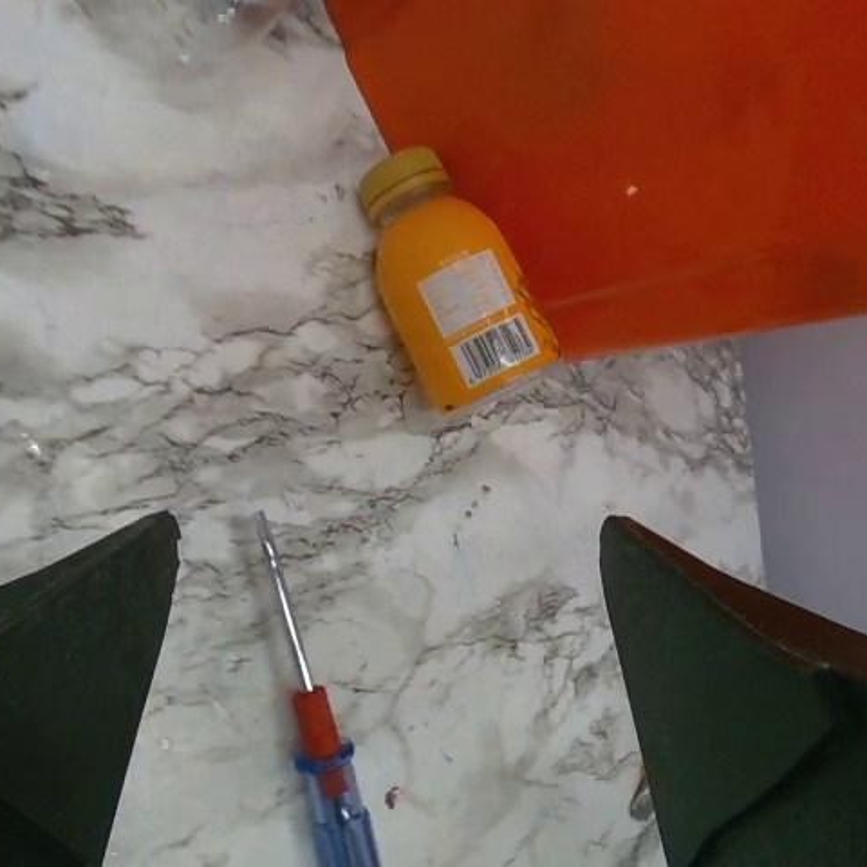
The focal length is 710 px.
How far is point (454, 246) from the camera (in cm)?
30.2
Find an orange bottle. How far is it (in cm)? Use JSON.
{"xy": [475, 335], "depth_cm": 30.0}
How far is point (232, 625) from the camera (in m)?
0.269
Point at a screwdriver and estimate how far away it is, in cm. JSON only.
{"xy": [344, 829], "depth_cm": 27.4}
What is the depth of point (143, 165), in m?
0.265
